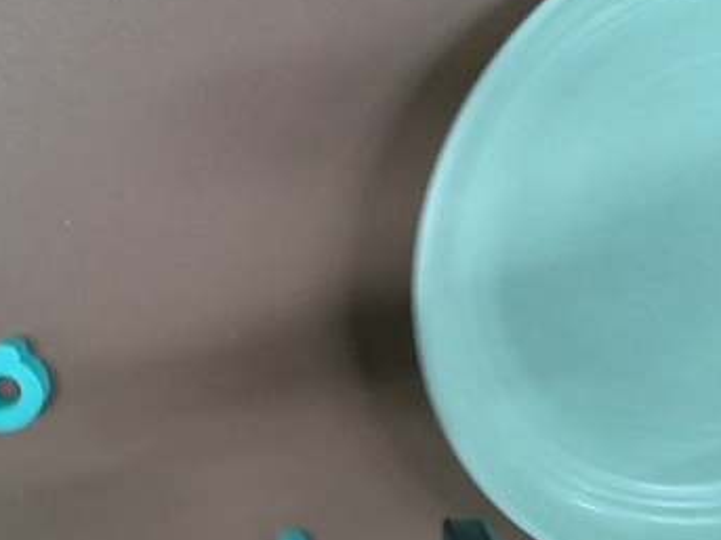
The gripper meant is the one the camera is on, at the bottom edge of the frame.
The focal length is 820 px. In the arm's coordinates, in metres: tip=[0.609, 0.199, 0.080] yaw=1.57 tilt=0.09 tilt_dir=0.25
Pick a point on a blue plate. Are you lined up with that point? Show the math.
Blue plate: at (671, 274)
Where the gripper would land: (219, 382)
Gap right in the image ≈ 0.134 m
Gap up in the image ≈ 0.031 m
Image right, in the arm's axes = (cos(yaw), sin(yaw)) = (cos(1.57), sin(1.57)) = (0.001, 1.000)
Image up, in the arm's axes = (-sin(yaw), cos(yaw)) = (-1.000, 0.001)
Move = gap right × image right + gap up × image up = 0.134 × (0.001, 1.000) + 0.031 × (-1.000, 0.001) = (-0.031, 0.134) m
Goal = tip + move = (0.609, 0.199) + (-0.031, 0.134) = (0.578, 0.333) m
Distance to move = √((-0.031)² + 0.134²) = 0.138 m
Lined up (within 0.02 m)? 0.138 ≥ 0.02, so no
